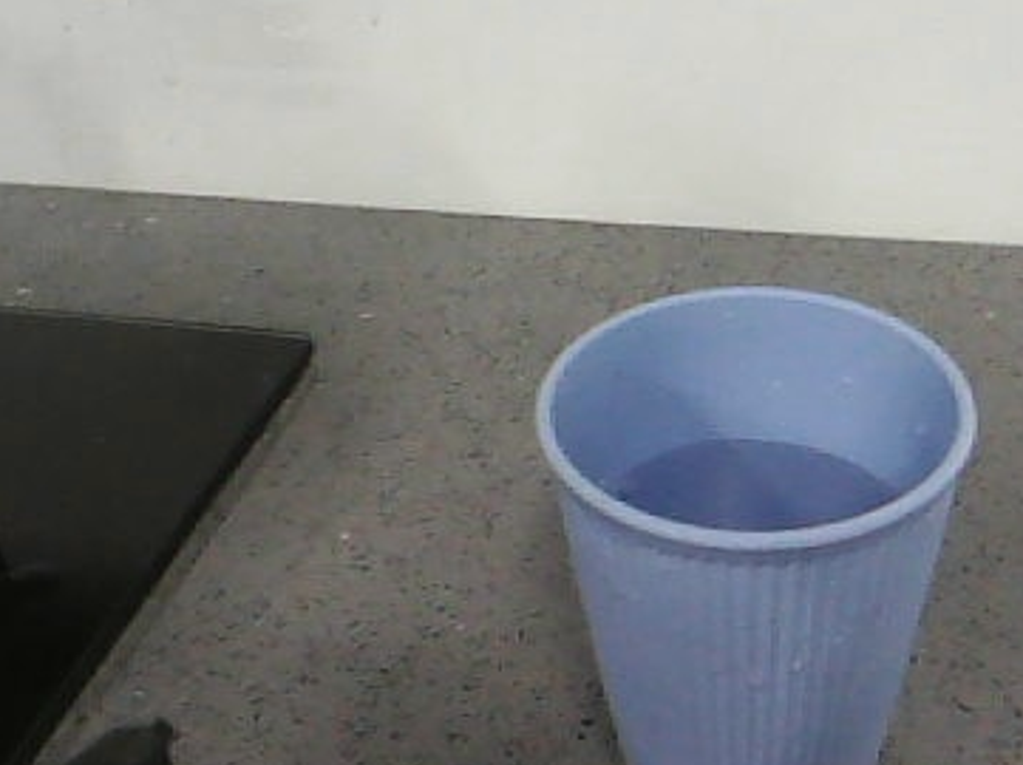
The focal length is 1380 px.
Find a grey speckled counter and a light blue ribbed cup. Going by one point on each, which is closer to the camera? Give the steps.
Grey speckled counter: pixel (403, 641), depth: about 36.9 cm
Light blue ribbed cup: pixel (755, 568), depth: about 23.4 cm
Depths: 23.4 < 36.9
Closer: light blue ribbed cup
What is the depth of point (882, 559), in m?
0.24
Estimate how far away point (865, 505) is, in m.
0.29
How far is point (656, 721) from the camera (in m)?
0.28
